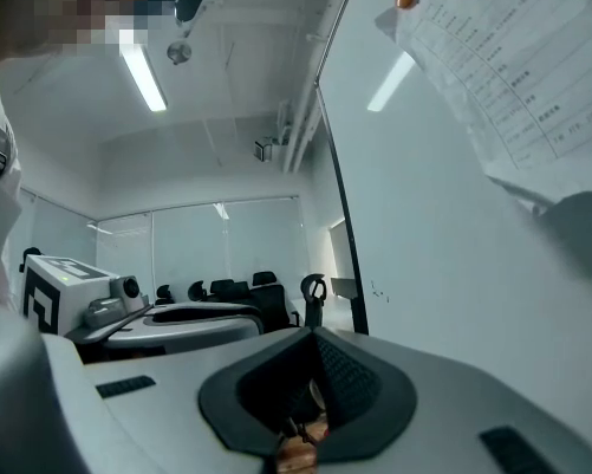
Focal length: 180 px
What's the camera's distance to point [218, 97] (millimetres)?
That's 1972 millimetres.
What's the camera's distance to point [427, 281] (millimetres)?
That's 160 millimetres.
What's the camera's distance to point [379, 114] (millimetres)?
That's 199 millimetres.
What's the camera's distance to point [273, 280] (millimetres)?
That's 2342 millimetres.
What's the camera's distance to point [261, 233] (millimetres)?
That's 2474 millimetres.
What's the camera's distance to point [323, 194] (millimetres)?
That's 2492 millimetres.
